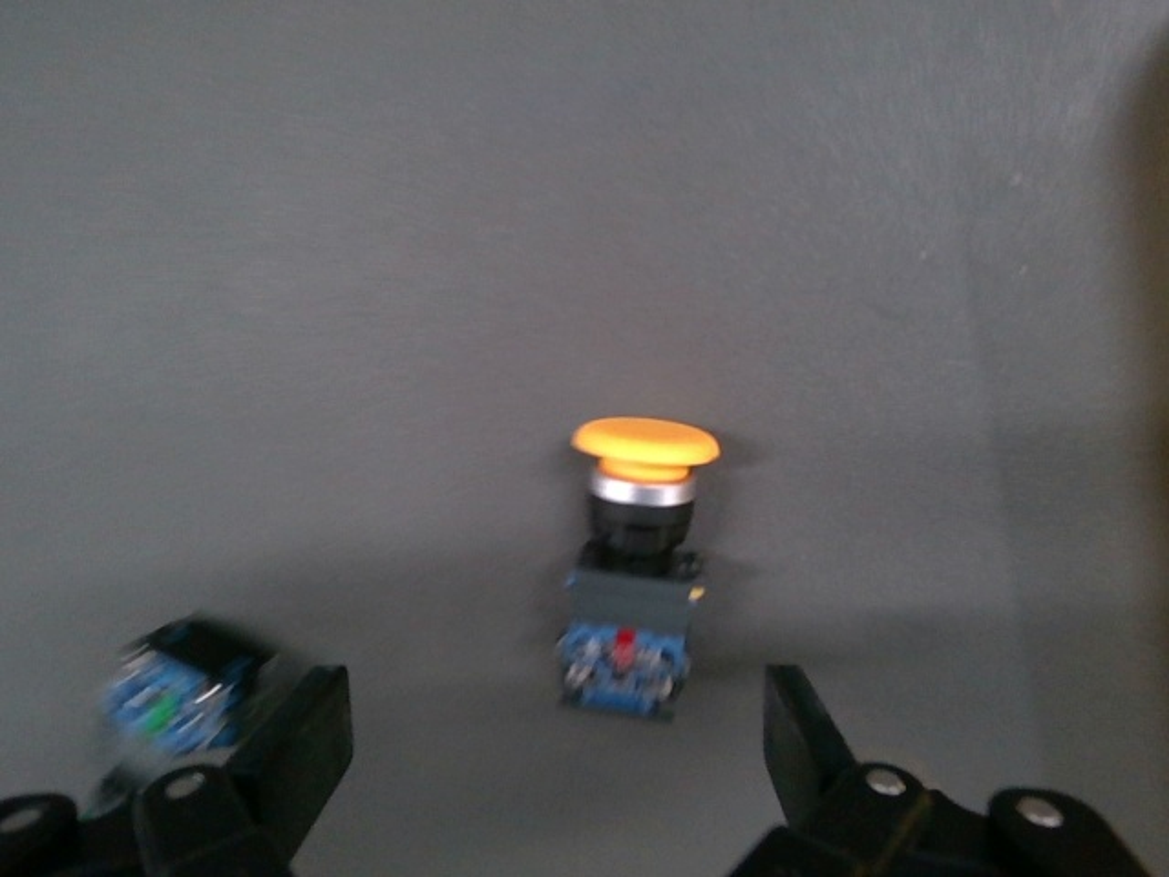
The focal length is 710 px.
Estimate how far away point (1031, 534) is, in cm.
20.7
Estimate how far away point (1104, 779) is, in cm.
21.4
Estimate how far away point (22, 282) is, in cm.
23.0
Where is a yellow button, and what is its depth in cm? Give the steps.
Location: (640, 448)
Endpoints: (581, 449), (718, 449)
Apparent size = 718 − 581 = 137 px
Actual size ≈ 3.8 cm
Distance = focal length × actual size / apparent size = 710 × 3.8 / 137 = 19.7 cm
